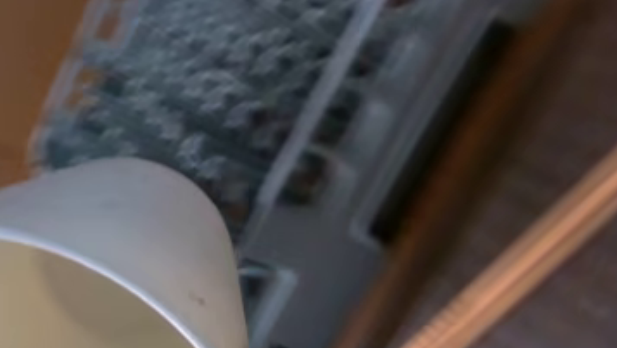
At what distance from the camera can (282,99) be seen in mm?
464

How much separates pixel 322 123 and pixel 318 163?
0.024 meters

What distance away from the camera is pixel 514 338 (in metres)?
0.286

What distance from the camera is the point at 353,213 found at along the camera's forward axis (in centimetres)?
33.5

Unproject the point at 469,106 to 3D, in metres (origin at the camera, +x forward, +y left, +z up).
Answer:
(0.351, -0.095, 0.040)

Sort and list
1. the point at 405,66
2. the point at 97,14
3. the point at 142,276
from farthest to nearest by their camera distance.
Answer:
the point at 97,14 → the point at 405,66 → the point at 142,276

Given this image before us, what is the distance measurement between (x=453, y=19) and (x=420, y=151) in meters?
0.077

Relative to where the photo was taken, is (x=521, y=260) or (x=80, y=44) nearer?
(x=521, y=260)

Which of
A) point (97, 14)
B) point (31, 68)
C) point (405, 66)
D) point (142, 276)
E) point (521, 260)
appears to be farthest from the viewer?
point (31, 68)

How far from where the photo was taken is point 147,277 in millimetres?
78

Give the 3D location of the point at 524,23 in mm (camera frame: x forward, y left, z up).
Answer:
(342, -123, 87)

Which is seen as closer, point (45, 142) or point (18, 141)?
point (45, 142)

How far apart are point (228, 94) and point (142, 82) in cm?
20.7

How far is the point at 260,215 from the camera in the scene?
0.303 m

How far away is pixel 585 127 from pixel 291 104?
220mm

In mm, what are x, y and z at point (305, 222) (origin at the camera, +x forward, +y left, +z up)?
(320, 3, -28)

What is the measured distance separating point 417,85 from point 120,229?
10.19 inches

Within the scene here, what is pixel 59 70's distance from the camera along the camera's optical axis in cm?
82.9

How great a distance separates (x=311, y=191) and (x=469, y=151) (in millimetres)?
97

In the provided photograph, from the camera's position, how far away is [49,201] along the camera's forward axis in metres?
0.090

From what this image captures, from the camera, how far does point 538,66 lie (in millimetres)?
327

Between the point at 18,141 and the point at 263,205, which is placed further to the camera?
the point at 18,141

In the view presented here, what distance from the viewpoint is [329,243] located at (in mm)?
334
